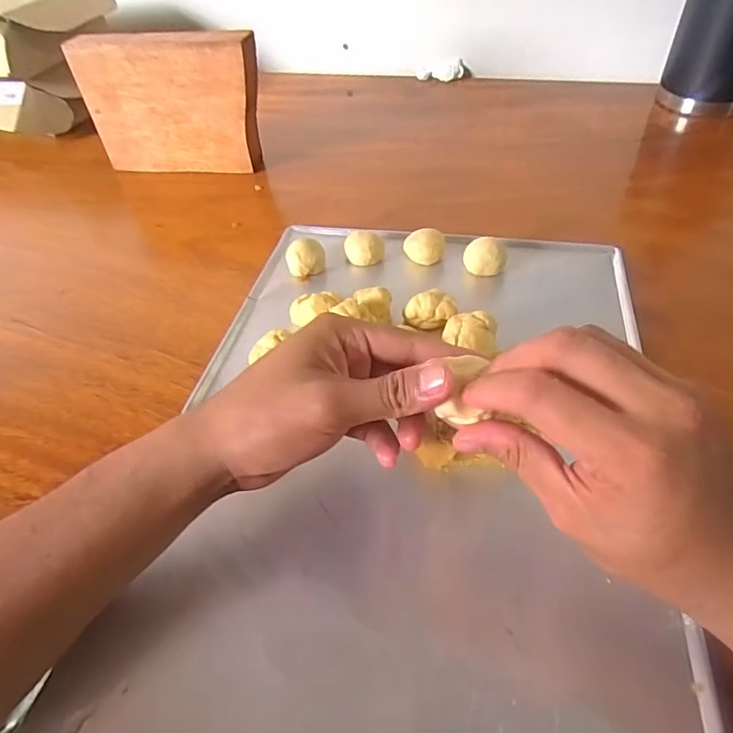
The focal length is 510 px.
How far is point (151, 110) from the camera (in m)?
0.60
